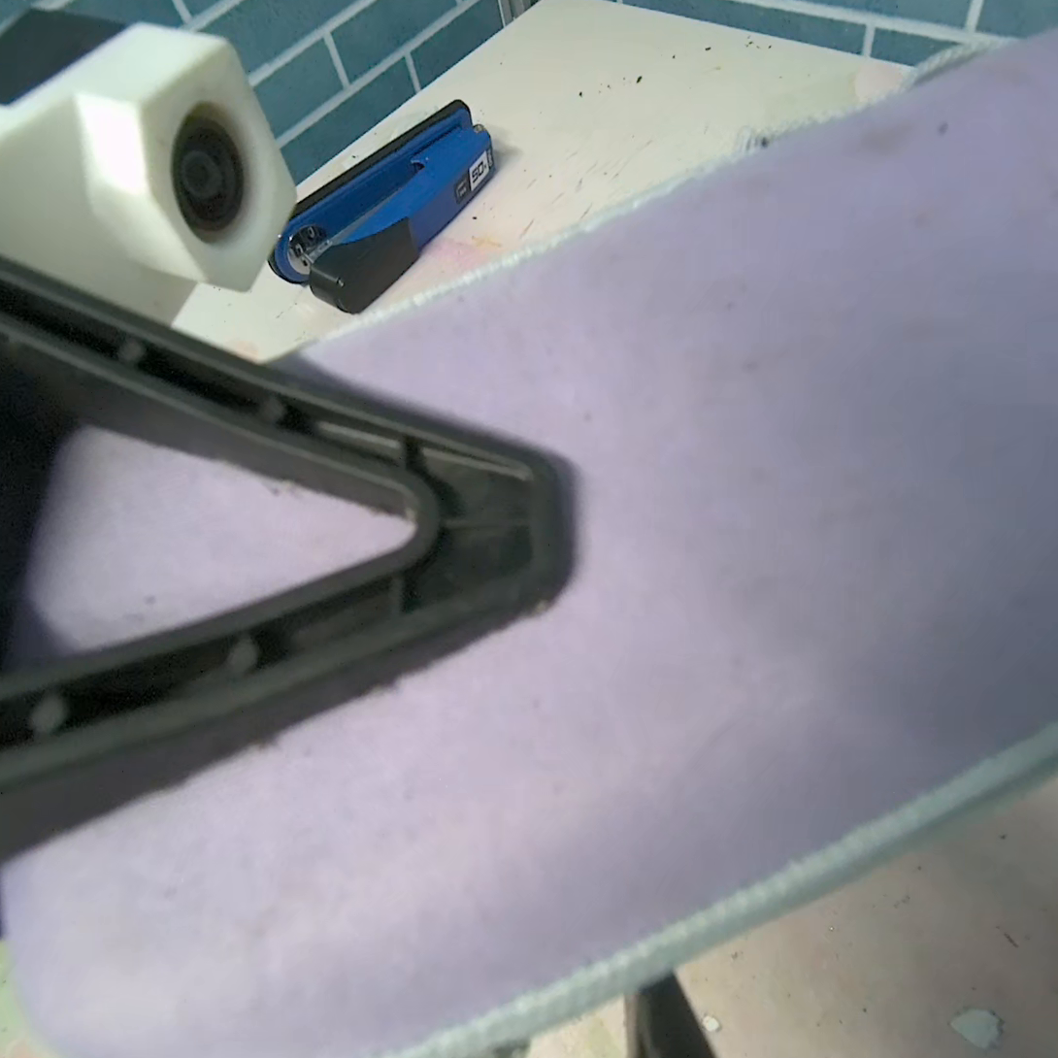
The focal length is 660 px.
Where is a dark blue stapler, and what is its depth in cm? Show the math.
Position in the image: (358, 230)
Edge pixels: (304, 283), (473, 122)
Span in the image = sqrt((473 - 304)^2 + (283 - 122)^2) = 233 px
True span ≈ 15.1 cm
Depth = focal length * true span / span in the image = 660 * 15.1 / 233 = 42.8 cm
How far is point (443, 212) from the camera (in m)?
0.414
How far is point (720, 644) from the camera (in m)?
0.064
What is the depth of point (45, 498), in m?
0.072
